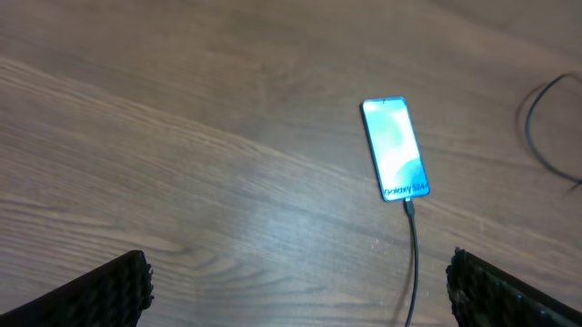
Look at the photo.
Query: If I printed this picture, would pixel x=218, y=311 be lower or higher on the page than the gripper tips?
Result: Pixel x=218, y=311 is lower in the picture.
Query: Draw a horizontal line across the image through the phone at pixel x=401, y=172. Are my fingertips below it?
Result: Yes.
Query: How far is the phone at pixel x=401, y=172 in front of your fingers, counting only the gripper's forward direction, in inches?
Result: 12.5 inches.
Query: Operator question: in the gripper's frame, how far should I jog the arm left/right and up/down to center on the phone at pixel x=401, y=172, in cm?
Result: Move the gripper 16.2 centimetres to the right and 13.1 centimetres down.
